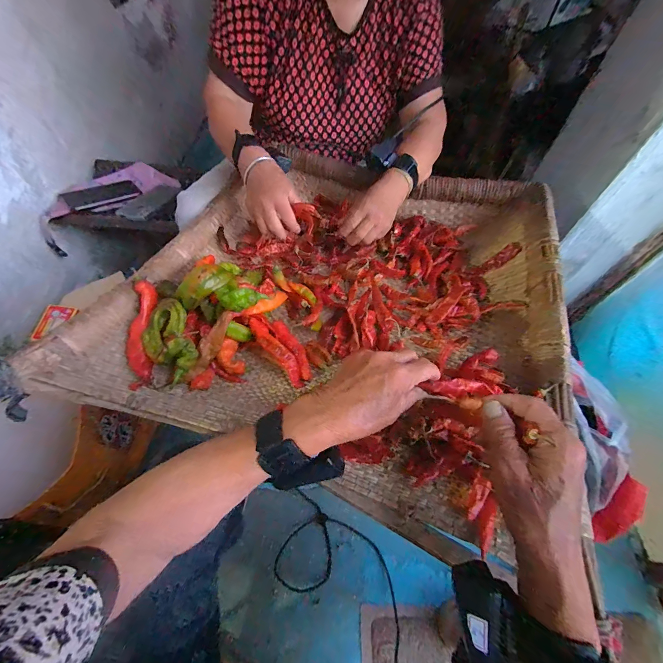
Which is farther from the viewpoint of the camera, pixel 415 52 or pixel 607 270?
pixel 607 270

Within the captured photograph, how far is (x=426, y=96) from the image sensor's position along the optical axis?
62.2 centimetres

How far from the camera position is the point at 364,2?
0.558 m

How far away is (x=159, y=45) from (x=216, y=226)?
44.37 inches

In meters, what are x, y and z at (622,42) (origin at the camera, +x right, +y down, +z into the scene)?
(0.609, -0.606, 0.664)

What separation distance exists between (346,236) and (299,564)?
681 mm

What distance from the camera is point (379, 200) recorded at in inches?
21.05

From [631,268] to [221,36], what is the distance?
1.055m

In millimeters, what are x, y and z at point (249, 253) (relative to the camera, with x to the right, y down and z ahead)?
(-154, -147, 588)

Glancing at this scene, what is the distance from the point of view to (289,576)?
65.0 cm

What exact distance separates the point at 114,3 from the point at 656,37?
1371 millimetres

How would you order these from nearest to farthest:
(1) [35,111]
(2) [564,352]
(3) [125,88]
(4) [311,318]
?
(2) [564,352] < (4) [311,318] < (1) [35,111] < (3) [125,88]

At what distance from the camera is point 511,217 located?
0.593 meters

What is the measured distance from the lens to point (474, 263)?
0.589 m

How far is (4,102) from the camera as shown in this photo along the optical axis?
647 millimetres

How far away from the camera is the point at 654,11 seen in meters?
0.604

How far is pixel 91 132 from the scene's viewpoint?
86.0 centimetres

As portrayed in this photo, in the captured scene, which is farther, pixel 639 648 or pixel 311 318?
pixel 639 648

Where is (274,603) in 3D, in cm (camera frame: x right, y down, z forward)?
(-11.7, 55.5, 62.8)

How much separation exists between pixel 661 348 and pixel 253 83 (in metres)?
1.059

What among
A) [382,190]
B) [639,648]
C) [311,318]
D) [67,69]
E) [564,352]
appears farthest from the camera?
[67,69]

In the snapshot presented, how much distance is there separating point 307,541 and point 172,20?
1.853 m

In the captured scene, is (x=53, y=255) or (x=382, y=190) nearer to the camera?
(x=382, y=190)
